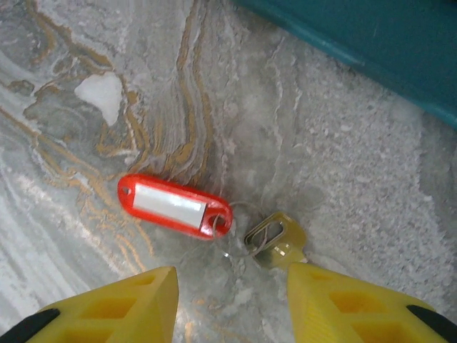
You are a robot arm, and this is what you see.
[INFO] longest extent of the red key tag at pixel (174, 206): 4.9 centimetres
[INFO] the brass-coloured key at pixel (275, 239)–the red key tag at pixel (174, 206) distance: 4.5 centimetres
